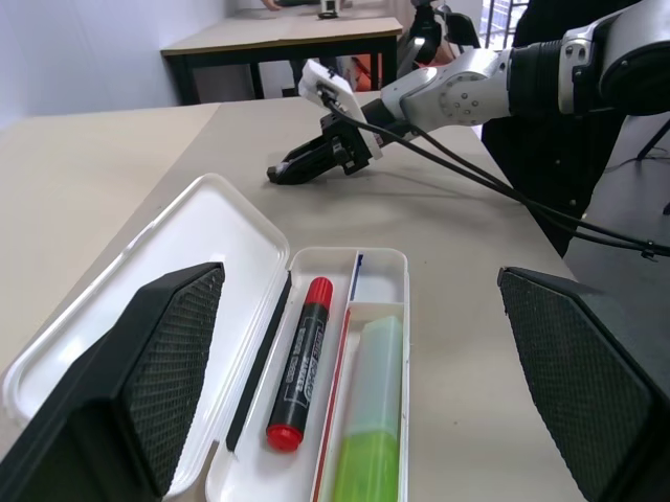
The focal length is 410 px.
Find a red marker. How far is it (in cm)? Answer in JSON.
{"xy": [285, 431], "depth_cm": 20.3}
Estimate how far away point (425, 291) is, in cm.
30.2
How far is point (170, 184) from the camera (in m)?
0.511
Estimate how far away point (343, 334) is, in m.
0.263
